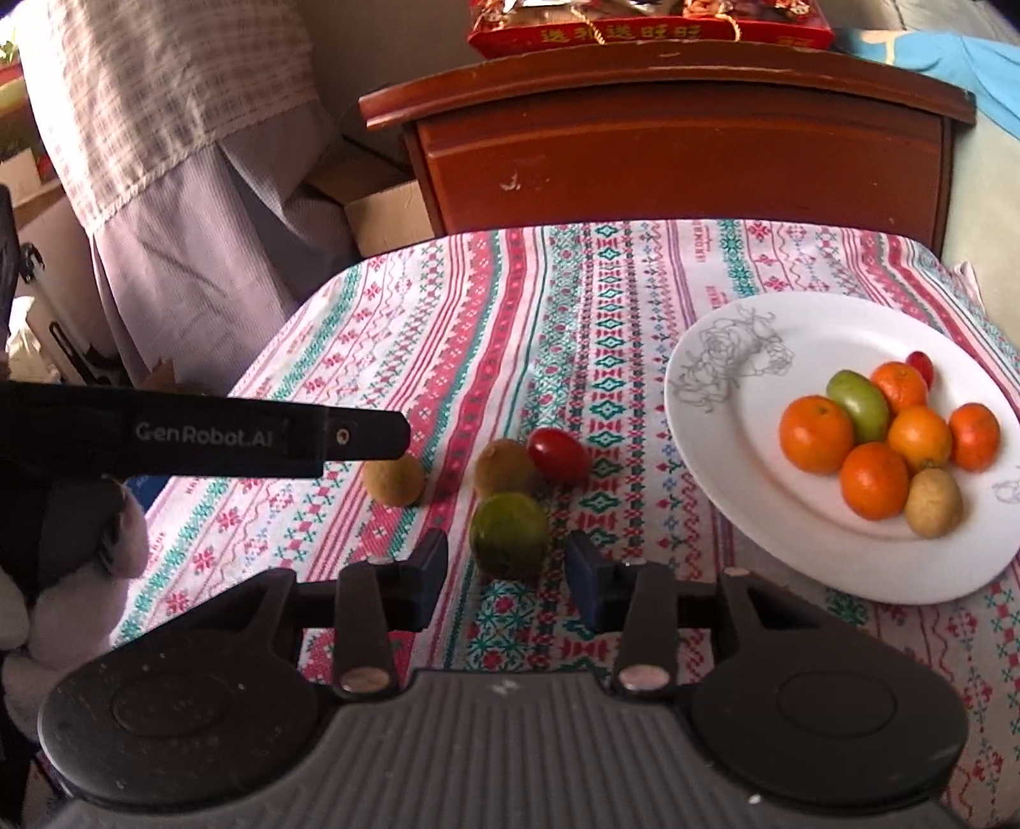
(1) In this image, is the small round lime-like fruit at x=508, y=522 narrower than 50 mm? Yes or no?
Solution: yes
(2) what's the real distance the brown kiwi at x=504, y=467 to the white plate at x=756, y=355
(Unit: millimetres) Digits only.
Solution: 149
